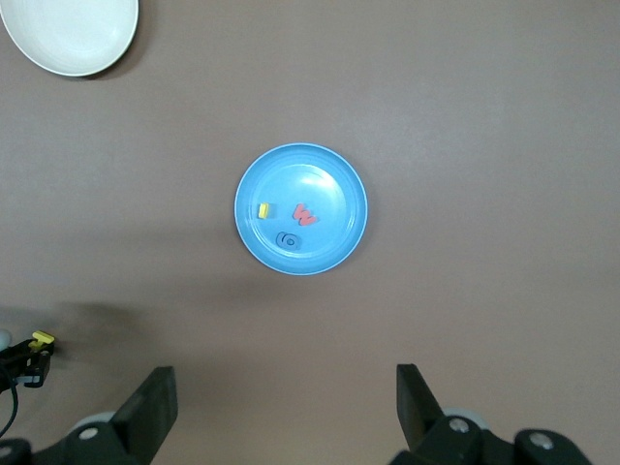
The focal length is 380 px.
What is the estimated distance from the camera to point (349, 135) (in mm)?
563

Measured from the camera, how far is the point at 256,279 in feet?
1.966

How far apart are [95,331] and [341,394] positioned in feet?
1.391

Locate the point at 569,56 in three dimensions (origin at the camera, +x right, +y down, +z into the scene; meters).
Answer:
(0.373, -0.257, 0.538)

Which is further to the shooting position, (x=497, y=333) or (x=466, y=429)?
(x=497, y=333)

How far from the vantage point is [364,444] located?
2.087 feet

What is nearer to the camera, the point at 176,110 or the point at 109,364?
the point at 176,110

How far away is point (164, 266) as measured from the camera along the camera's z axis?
0.601 meters

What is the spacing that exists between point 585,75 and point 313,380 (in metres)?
0.624

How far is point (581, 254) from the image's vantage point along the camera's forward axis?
579mm

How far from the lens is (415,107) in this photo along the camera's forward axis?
21.84 inches

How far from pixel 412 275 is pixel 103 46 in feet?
1.903

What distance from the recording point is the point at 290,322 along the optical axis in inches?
23.95

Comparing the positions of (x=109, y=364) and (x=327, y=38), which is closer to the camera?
(x=327, y=38)

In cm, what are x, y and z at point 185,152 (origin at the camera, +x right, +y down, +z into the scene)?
(-19.4, -12.5, 57.4)

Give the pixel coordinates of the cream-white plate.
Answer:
(68, 34)

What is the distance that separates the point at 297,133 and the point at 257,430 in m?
0.499

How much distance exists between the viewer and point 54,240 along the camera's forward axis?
59.9 cm

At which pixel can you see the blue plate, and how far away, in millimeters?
[334,184], 567 millimeters
